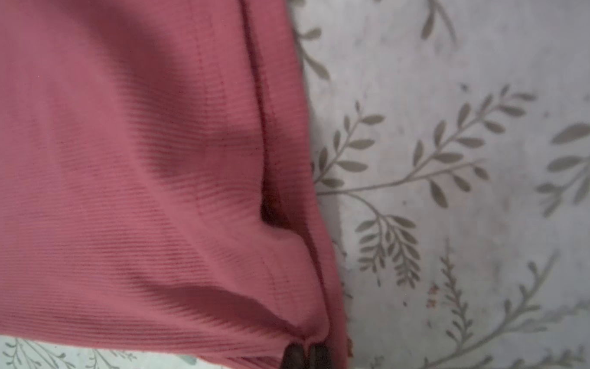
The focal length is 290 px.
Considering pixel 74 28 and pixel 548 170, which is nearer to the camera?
pixel 548 170

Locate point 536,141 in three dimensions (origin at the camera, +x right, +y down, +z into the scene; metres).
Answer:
(0.054, -0.009, 0.063)

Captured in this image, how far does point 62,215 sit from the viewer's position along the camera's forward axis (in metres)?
0.12

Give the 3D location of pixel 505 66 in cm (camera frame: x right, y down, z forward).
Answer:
(4.6, -2.4, 6.2)

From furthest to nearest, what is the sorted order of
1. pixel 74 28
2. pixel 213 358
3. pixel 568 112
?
pixel 213 358 > pixel 74 28 > pixel 568 112

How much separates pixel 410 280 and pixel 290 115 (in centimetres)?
5.5

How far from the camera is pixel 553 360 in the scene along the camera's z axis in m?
0.07

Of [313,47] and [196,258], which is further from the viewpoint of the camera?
[196,258]

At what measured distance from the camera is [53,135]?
105 millimetres

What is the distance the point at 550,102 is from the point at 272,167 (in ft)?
0.22

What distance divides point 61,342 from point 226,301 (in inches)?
4.08

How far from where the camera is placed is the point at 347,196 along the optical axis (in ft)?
0.27

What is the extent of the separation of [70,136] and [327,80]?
3.49 inches

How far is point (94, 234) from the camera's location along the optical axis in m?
0.11

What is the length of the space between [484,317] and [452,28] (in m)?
0.07

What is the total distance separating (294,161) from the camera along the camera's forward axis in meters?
0.08

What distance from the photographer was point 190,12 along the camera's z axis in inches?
3.14

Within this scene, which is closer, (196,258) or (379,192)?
(379,192)

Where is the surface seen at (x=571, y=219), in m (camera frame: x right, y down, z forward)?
(0.064, 0.008, 0.063)

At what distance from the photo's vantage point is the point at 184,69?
8.3cm

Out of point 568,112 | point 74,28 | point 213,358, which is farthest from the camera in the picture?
point 213,358

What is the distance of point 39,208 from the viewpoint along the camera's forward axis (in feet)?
0.40

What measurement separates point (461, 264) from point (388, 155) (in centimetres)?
3.4
